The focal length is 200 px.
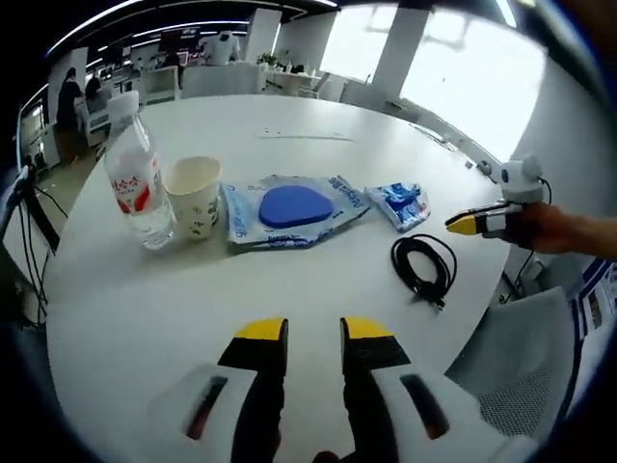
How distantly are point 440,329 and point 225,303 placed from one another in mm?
260

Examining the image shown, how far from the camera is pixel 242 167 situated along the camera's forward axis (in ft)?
1.12

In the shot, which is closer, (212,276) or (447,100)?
(212,276)

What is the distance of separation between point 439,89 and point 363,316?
2.96 m

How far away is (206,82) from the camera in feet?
2.43

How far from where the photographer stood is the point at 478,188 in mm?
727

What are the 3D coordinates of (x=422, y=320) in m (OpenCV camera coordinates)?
(0.136, 0.114, 0.212)

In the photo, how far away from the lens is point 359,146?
55.9 centimetres

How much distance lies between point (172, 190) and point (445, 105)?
9.538ft

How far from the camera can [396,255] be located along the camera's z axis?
10.82 inches

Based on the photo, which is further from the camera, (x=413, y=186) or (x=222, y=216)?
(x=413, y=186)

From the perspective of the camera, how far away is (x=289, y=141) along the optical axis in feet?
1.53

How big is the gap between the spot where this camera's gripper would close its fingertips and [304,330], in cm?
7.3

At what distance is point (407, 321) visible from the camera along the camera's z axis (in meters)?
0.21

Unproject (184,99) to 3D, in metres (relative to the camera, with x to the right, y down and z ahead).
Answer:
(-0.609, -0.612, 0.661)

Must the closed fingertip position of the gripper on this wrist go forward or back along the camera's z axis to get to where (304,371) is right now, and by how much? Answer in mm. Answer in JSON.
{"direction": "forward", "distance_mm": 27}

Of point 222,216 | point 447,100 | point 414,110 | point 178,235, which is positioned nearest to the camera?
point 178,235

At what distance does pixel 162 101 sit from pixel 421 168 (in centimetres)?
244.4

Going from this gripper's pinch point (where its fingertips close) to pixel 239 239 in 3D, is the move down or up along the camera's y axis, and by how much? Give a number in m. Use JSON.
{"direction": "up", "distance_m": 0.040}

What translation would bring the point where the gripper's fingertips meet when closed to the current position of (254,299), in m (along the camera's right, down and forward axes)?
(-0.058, 0.019, 0.065)

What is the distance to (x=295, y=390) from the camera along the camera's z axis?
0.14 meters

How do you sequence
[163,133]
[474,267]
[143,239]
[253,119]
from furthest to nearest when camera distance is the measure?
1. [253,119]
2. [163,133]
3. [474,267]
4. [143,239]

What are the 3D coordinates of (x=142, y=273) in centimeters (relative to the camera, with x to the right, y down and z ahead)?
(-19.5, 4.9, 16.5)

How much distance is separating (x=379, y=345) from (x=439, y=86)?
3.02 m

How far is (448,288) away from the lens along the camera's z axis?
0.24 meters

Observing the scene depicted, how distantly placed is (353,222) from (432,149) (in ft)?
3.09
